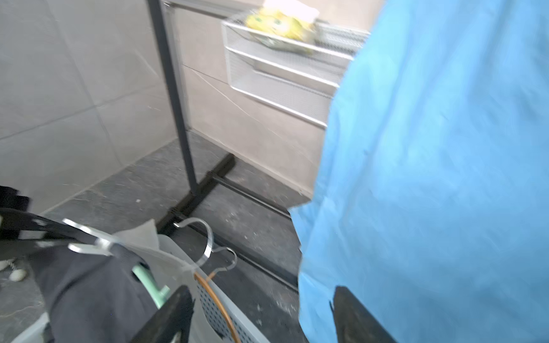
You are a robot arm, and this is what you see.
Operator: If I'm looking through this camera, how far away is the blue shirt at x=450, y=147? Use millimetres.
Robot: 262 millimetres.
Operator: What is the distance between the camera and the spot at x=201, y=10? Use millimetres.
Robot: 577 millimetres.
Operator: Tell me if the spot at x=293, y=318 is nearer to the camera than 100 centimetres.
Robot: Yes.
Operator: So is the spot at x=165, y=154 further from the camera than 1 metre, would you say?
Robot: No.
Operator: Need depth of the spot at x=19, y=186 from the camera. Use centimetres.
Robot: 51.9 centimetres.
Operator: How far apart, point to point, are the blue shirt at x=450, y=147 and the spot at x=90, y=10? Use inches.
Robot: 31.0 inches.
